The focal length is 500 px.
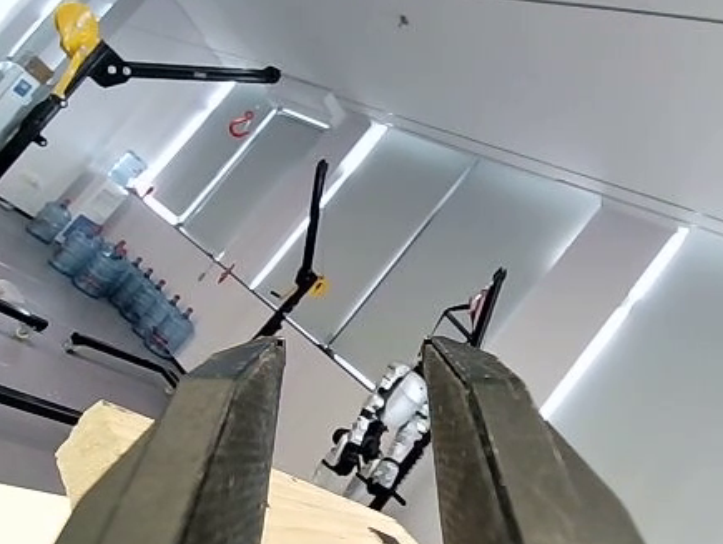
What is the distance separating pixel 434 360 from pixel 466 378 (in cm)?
1.5

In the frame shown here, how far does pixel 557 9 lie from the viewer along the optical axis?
6.896ft

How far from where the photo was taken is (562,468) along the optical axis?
0.200ft

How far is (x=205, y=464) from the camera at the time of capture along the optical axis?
61 mm

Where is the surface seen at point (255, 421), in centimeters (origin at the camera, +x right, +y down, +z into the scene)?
(-1.7, 2.4, 8.0)

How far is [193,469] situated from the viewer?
6.0cm

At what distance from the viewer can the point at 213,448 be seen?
0.063 metres

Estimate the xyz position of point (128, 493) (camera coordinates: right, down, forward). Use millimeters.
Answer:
(-27, 26, 57)

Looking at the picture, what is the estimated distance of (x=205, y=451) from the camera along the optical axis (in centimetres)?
6.2

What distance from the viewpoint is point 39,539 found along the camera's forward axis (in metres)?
0.433

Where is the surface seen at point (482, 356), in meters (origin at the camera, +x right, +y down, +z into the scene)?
(0.021, 0.015, 0.085)

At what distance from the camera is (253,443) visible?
7.8 cm

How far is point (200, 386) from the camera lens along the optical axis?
7.4 centimetres
